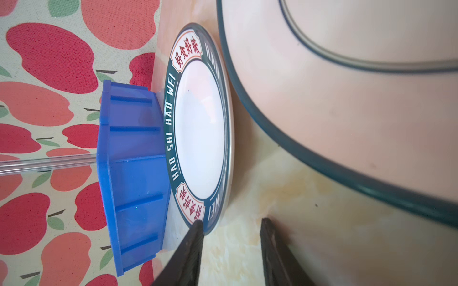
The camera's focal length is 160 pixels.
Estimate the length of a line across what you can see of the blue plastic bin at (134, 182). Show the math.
Physical size ≈ 40.5 cm
Opposite edges: (123, 84), (143, 262)
Size in the image = √((143 - 123)² + (262 - 84)²) = 179 px
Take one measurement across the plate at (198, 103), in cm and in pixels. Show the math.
Physical size ≈ 15.8 cm
Opposite edges: (191, 23), (205, 233)
Size in the image = √((205 - 191)² + (233 - 23)²) = 210 px
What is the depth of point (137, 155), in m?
0.223
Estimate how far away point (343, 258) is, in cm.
6.3
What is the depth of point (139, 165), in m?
0.232
